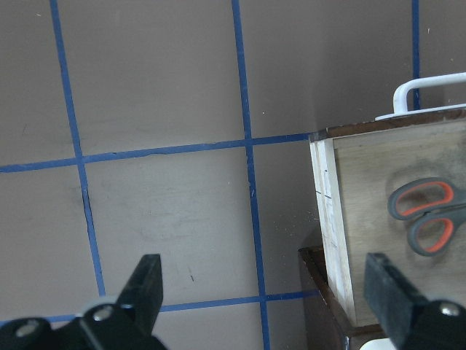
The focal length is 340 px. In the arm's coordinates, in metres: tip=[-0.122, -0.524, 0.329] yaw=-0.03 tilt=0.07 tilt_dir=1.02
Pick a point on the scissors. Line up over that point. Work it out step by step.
Scissors: pixel (439, 200)
Where the gripper would land: (244, 168)
Error right in the image ≈ 0.211 m
Error up in the image ≈ -0.025 m
Image right, in the arm's axes = (cos(yaw), sin(yaw)) = (cos(-0.03), sin(-0.03)) = (1.000, -0.030)
Image up, in the arm's axes = (-sin(yaw), cos(yaw)) = (0.030, 1.000)
Move = error right · image right + error up · image up = 0.211 · (1.000, -0.030) + (-0.025) · (0.030, 1.000) = (0.210, -0.031) m
New position = tip + move = (-0.122, -0.524) + (0.210, -0.031) = (0.088, -0.555) m
Length of the move = √(0.210² + (-0.031)²) = 0.212 m
Already lined up (within 0.02 m)? 0.212 ≥ 0.02, so no
